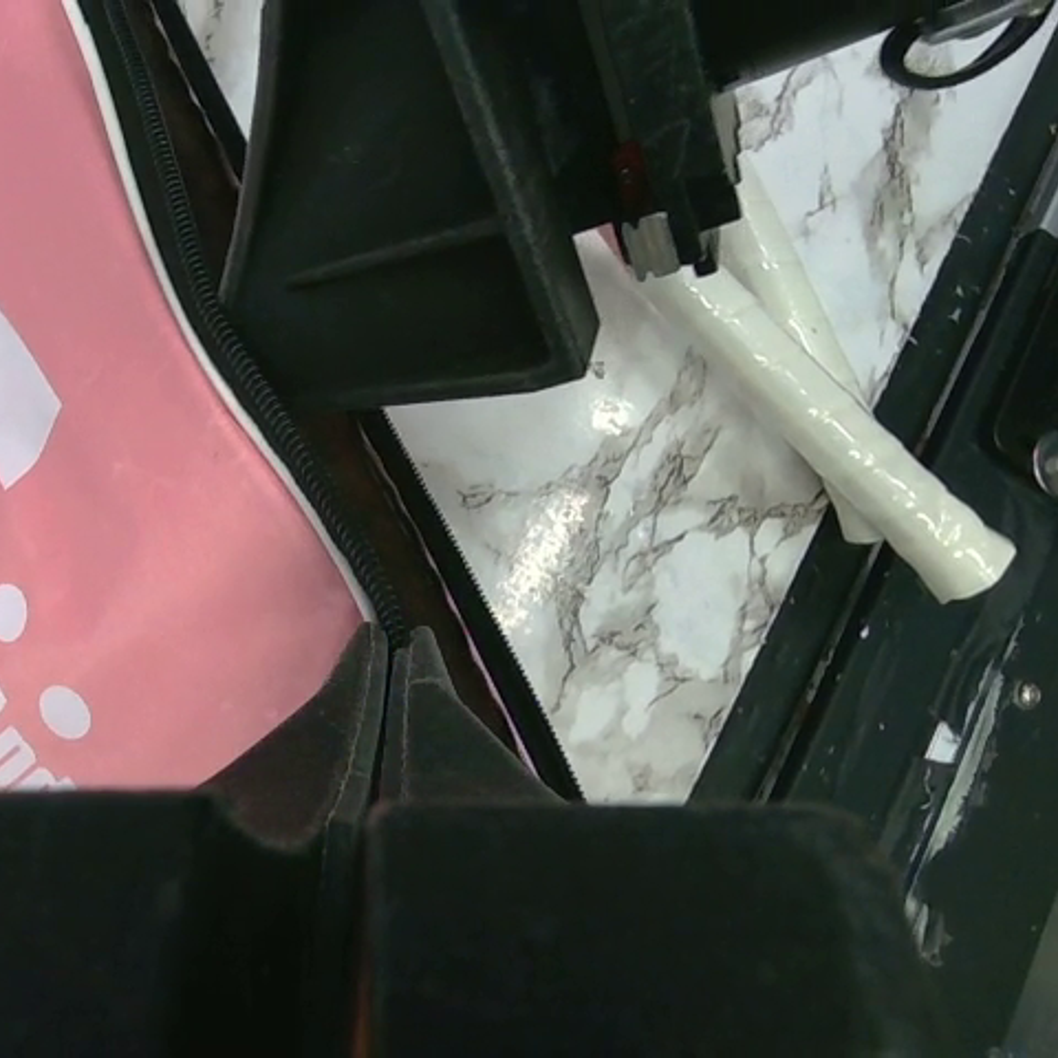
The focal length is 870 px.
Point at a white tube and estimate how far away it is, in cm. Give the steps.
Position in the image: (929, 527)
Edges: (802, 453), (855, 400)
Apparent span = √((855 - 802)² + (453 - 400)²) = 75 px
Physical span ≈ 2.5 cm
Distance = focal length × physical span / apparent span = 870 × 2.5 / 75 = 29.0 cm
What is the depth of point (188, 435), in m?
0.156
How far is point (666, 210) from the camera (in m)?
0.118
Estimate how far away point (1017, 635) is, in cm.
34.8
